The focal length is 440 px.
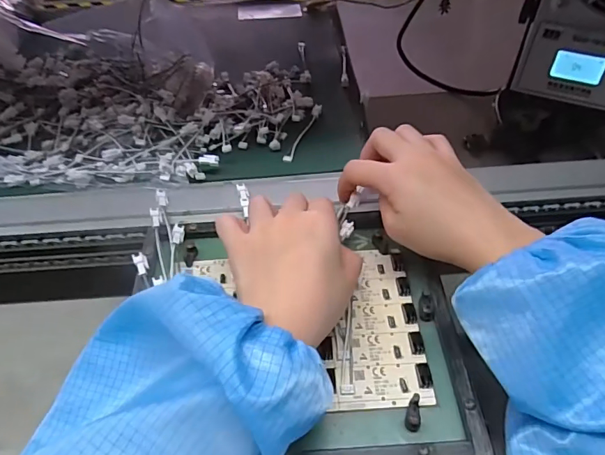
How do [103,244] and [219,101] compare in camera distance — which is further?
[219,101]

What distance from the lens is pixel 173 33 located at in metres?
0.541

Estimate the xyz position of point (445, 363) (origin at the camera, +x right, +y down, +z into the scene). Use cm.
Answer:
(10.2, 9.7, 31.6)

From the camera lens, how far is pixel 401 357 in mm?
318

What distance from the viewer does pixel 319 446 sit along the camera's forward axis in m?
0.279

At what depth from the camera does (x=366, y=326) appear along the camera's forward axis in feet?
1.098

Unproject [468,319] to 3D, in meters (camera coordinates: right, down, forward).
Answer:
(0.105, 0.058, 0.279)

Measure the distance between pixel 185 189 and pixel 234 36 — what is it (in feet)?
1.093

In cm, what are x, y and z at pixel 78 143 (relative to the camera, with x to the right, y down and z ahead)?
(-23.8, -8.9, 47.1)

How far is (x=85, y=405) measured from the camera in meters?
0.269

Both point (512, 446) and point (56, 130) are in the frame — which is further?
point (56, 130)

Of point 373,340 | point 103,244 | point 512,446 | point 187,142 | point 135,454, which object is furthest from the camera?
point 187,142

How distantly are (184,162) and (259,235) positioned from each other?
0.585 ft

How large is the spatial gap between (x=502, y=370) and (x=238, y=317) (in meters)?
0.159

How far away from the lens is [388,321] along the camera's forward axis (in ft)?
1.106

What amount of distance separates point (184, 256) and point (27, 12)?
53.7cm

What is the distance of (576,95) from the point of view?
52.6cm

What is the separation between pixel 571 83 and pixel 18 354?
0.683m

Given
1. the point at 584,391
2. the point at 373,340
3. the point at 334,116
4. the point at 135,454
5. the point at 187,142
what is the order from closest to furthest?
the point at 135,454, the point at 584,391, the point at 373,340, the point at 187,142, the point at 334,116

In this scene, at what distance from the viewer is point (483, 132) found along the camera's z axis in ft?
2.028

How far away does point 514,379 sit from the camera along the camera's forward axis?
25.4 centimetres

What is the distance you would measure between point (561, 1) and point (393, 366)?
0.439m
